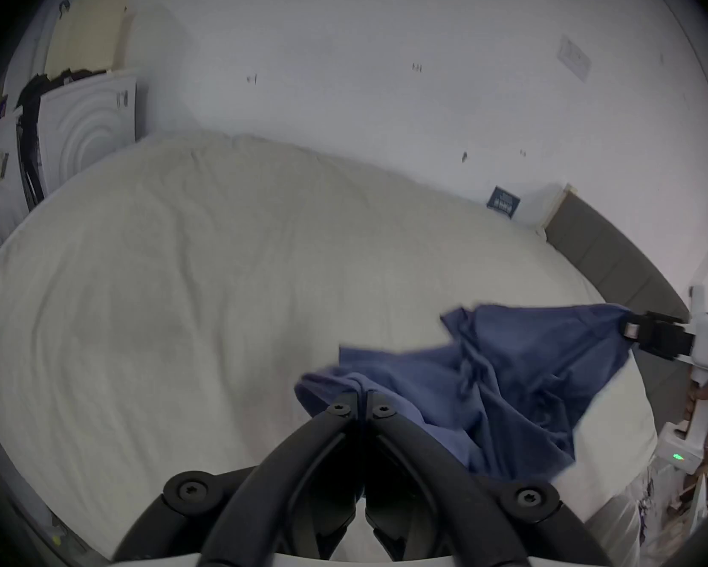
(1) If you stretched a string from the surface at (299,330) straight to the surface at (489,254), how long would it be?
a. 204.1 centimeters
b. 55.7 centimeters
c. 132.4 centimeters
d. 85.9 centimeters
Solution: b
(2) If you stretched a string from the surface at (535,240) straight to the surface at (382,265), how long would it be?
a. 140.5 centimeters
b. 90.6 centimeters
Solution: b
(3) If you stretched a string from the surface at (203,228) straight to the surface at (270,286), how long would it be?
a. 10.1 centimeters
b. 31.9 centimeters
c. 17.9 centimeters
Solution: c
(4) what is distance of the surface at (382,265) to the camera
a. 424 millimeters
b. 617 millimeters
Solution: a
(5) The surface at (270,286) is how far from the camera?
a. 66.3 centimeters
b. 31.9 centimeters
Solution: b
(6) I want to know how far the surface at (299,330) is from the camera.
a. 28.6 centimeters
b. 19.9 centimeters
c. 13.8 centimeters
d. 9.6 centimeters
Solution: a
